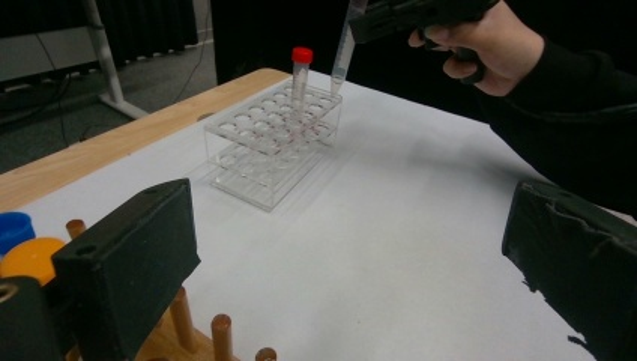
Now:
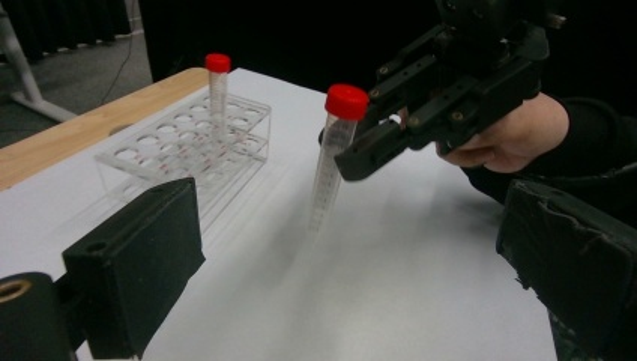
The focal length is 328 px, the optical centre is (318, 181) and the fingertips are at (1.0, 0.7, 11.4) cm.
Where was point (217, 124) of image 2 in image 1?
[296, 108]
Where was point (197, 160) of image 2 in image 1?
[284, 134]
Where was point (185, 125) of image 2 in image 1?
[271, 108]
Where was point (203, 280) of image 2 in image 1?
[272, 248]
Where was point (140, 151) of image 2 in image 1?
[237, 124]
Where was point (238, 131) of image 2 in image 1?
[314, 115]
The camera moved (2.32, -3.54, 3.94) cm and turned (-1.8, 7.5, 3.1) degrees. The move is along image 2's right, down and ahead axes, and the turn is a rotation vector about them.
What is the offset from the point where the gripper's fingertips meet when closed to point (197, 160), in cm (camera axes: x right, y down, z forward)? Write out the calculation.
In image 1: (284, 134)
Lens distortion: small
Without the rotation = (284, 134) rotated by (1.8, -7.5, -3.1) degrees = (237, 125)
Parallax in x = 237 - 197 = 40 px
Pixels from centre = 237 - 318 = -81 px
Depth = (focal length * move right - pixels from centre * move ahead) / parallax = (328 * 2.32 - (-81) * 3.94) / 40 = (760.96 - (-319.14)) / 40 = 1080.1 / 40 = 27.0 cm
Right of the camera = (x - centre x) * depth / focal length = (197 - 318) * 27.0 / 328 = -10.0 cm
Down from the camera = (y - centre y) * depth / focal length = (160 - 181) * 27.0 / 328 = -1.7 cm
From the fingertips = (right, down, depth) - fingertips = (-10.0, -1.7, 27.0) - (1.0, 0.7, 11.4) = (-11.0, -2.4, 15.6) cm
Would closing now pinch that exact spot? no
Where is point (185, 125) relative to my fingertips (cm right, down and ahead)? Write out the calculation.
In image 1: (271, 108)
Lens distortion: small
Without the rotation = (271, 108) rotated by (1.8, -7.5, -3.1) degrees = (221, 99)
Parallax in x = 221 - 185 = 36 px
Pixels from centre = 221 - 318 = -97 px
Depth = (focal length * move right - pixels from centre * move ahead) / parallax = (328 * 2.32 - (-97) * 3.94) / 36 = (760.96 - (-382.18)) / 36 = 1143.14 / 36 = 31.8 cm
Right of the camera = (x - centre x) * depth / focal length = (185 - 318) * 31.8 / 328 = -12.9 cm
Down from the camera = (y - centre y) * depth / focal length = (125 - 181) * 31.8 / 328 = -5.4 cm
From the fingertips = (right, down, depth) - fingertips = (-12.9, -5.4, 31.8) - (1.0, 0.7, 11.4) = (-13.9, -6.1, 20.4) cm
Would closing now pinch that exact spot? no
